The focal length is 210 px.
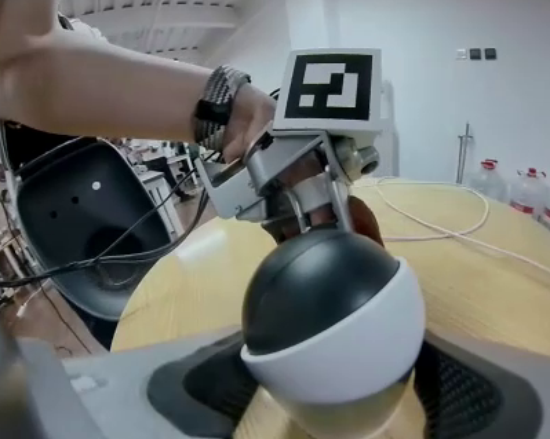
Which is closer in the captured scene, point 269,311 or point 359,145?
point 269,311

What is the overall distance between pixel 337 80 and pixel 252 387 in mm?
166

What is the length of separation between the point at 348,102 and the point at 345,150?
2.9 cm

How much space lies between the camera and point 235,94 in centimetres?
15.3

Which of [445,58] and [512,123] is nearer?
[512,123]

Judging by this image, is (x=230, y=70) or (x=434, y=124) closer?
(x=230, y=70)

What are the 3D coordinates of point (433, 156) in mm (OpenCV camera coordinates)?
(1341, -586, 1436)

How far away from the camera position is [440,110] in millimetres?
1269

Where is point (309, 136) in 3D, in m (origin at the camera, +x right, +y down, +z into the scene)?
(0.019, -0.050, 0.120)

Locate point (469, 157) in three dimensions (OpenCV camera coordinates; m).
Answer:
(1.529, -0.545, 1.189)

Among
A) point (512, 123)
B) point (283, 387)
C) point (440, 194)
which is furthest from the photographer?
point (512, 123)

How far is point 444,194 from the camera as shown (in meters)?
0.314

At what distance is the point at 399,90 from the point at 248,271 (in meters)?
2.071

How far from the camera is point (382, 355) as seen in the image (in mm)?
52

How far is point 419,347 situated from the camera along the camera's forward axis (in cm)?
5.8

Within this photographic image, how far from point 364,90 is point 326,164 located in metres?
0.050

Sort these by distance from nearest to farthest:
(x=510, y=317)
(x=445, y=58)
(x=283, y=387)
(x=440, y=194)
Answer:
(x=283, y=387) < (x=510, y=317) < (x=440, y=194) < (x=445, y=58)

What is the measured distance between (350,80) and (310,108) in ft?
0.096

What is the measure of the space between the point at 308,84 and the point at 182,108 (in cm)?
10.2

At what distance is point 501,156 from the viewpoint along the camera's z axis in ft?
3.191

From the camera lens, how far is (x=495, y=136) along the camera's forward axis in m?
0.970

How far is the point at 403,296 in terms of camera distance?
0.056 meters

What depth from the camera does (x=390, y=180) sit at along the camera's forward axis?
43.5 centimetres
